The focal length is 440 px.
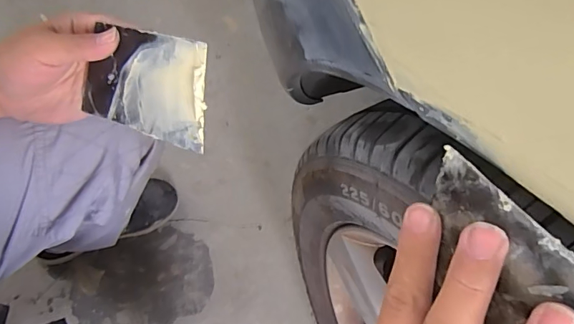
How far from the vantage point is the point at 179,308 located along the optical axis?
31.01 inches

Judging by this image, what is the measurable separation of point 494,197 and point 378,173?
0.192m

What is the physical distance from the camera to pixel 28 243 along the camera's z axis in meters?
0.420

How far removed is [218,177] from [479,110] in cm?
70.8

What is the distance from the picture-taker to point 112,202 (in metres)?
0.415

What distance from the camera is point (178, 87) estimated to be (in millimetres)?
287

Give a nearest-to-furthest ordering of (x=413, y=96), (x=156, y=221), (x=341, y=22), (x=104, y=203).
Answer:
(x=413, y=96) < (x=341, y=22) < (x=104, y=203) < (x=156, y=221)

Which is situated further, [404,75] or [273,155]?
[273,155]

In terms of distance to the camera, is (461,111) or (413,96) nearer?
(461,111)

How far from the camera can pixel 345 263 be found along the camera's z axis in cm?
59.1

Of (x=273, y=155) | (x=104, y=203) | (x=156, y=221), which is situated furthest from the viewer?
(x=273, y=155)

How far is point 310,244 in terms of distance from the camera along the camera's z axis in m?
0.646

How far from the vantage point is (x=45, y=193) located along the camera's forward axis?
381mm

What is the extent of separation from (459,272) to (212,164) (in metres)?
0.714

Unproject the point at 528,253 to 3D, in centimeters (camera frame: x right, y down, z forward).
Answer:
(9.5, 3.6, 18.7)

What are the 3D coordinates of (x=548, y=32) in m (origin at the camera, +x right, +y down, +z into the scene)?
(0.088, -0.044, 0.156)

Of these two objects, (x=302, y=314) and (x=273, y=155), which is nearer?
(x=302, y=314)

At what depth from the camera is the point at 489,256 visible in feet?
0.615

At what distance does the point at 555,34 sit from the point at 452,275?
9.9 centimetres

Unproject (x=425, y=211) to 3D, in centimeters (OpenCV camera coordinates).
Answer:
(6.4, 2.3, 21.5)

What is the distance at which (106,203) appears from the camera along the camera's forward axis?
1.351 ft

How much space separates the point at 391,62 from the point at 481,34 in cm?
6.2

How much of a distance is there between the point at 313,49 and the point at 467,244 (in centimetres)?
17.9
